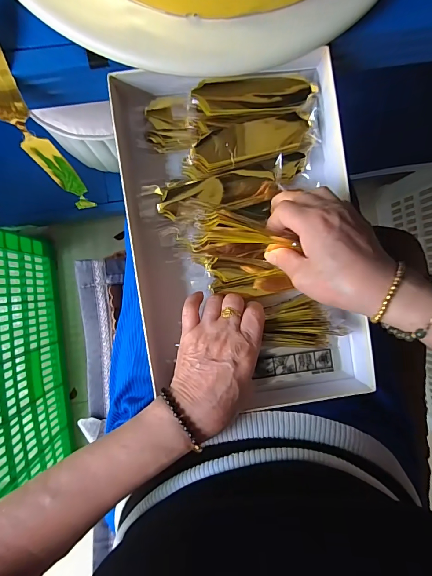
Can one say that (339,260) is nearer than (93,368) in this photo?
Yes

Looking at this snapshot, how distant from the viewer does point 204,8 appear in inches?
11.03

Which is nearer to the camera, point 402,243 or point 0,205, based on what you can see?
point 402,243

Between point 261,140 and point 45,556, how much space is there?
15.25 inches

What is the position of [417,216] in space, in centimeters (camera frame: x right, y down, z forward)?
(48.8, -17.5, 84.2)

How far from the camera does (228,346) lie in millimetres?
298

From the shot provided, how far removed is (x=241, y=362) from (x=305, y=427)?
0.09 m

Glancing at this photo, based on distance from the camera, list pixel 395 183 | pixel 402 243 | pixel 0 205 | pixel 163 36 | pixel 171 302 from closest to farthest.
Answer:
pixel 163 36
pixel 171 302
pixel 402 243
pixel 0 205
pixel 395 183

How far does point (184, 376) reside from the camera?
300 mm

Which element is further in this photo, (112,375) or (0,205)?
(0,205)

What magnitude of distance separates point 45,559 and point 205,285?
25.7cm

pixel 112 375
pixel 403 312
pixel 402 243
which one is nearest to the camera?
pixel 403 312

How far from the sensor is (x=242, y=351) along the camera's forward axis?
0.30 metres

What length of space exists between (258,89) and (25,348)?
70.3 centimetres

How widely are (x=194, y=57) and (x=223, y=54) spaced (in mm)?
26

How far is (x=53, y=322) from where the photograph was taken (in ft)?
2.98

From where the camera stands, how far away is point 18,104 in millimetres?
316

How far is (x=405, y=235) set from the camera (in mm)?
468

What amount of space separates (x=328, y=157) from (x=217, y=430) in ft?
0.94

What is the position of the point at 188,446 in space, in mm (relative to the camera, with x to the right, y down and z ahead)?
(-22, 127, 278)

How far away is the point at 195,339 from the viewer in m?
0.31

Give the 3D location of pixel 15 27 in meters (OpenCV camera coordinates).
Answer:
(-0.171, -0.222, 0.296)

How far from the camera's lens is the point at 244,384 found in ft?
0.97
